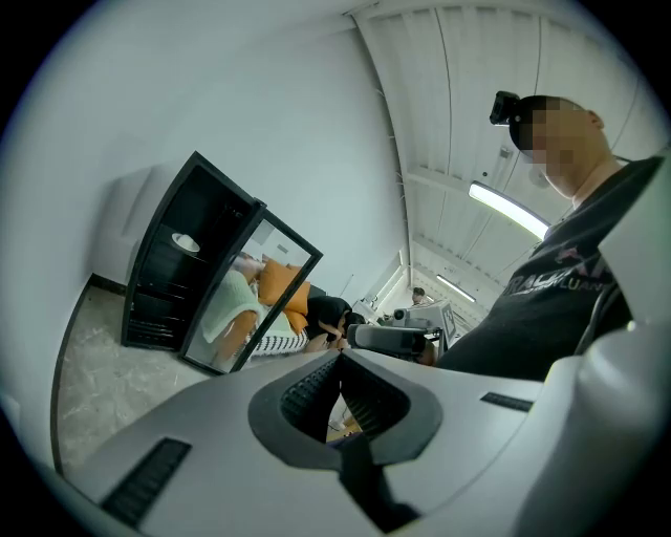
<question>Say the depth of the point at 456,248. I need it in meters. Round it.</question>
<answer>Roughly 2.86 meters</answer>
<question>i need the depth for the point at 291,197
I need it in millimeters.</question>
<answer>Roughly 1326 millimeters</answer>
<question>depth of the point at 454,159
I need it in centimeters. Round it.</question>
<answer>Roughly 144 centimeters</answer>
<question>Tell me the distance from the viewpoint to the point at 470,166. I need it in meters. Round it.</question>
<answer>Roughly 1.34 meters</answer>
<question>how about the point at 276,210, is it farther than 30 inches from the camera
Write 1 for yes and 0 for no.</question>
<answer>1</answer>
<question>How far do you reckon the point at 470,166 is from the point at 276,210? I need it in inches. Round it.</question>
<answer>Roughly 88 inches</answer>
